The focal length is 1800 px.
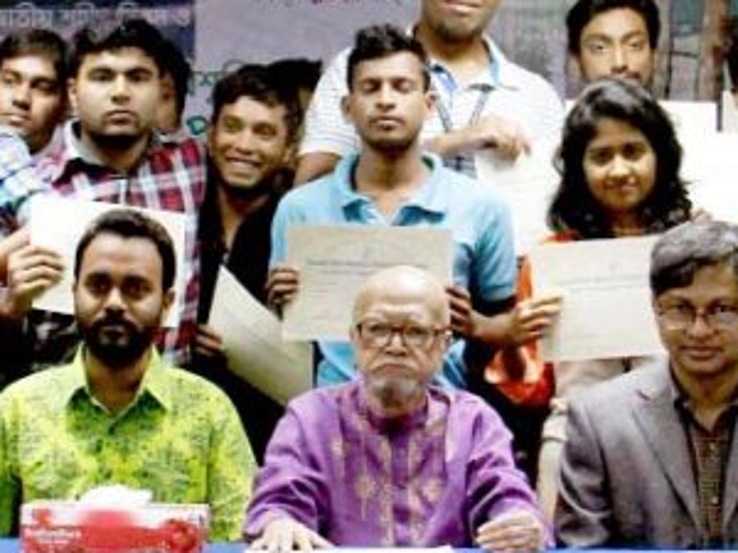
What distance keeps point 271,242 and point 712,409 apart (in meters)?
1.39

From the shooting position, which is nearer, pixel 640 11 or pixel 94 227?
pixel 94 227

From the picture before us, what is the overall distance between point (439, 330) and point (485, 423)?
0.21 meters

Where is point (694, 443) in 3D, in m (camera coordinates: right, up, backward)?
(0.64, -0.33, -3.51)

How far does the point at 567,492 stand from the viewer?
3496 mm

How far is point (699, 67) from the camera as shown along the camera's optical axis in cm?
747

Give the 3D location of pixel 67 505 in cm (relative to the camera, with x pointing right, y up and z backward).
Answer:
(-48, -37, -289)

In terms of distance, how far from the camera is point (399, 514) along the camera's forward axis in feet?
11.4

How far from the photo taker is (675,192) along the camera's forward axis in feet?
13.9

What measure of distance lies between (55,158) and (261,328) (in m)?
0.79

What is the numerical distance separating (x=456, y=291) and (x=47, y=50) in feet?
5.64

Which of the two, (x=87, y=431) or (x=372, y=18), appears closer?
(x=87, y=431)

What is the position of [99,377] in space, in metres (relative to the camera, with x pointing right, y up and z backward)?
(-0.56, -0.21, -3.73)

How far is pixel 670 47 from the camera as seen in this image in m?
7.45

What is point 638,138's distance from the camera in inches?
165

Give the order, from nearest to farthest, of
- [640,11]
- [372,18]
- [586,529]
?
[586,529]
[640,11]
[372,18]

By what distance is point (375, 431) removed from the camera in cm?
351

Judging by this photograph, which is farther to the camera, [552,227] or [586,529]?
[552,227]

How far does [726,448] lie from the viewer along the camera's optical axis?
138 inches

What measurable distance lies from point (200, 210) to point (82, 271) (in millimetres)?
935

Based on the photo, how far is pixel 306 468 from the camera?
3439 millimetres

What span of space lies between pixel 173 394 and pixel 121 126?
1097 millimetres

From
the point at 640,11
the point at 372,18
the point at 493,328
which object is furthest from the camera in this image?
the point at 372,18
